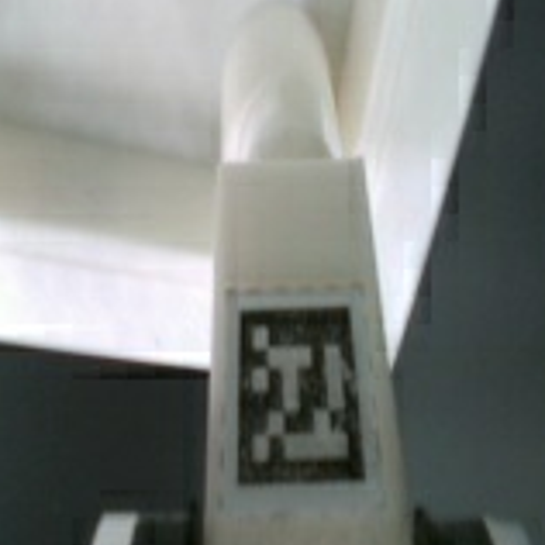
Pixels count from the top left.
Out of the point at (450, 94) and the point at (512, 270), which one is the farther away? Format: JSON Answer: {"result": "point at (512, 270)"}
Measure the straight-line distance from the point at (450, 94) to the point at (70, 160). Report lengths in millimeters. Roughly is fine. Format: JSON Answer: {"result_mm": 107}
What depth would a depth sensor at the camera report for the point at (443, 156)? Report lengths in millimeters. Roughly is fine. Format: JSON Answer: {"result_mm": 153}
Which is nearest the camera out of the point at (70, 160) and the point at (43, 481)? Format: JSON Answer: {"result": "point at (70, 160)"}
